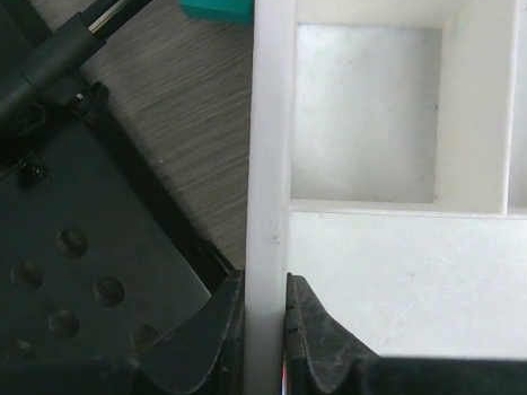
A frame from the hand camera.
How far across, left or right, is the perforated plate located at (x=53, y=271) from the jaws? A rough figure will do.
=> Left 15 cm.
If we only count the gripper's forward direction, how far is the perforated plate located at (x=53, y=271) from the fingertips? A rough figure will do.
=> 12 cm.
